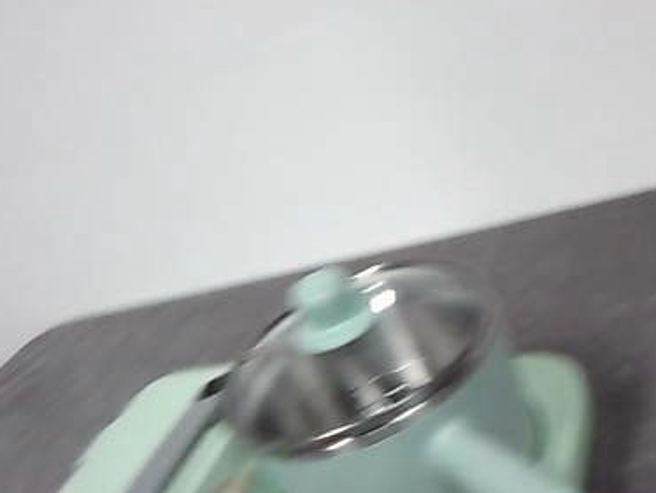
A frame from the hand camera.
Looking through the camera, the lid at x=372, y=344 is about 41.7 centimetres away.
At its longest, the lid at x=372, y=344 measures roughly 14.5 centimetres.
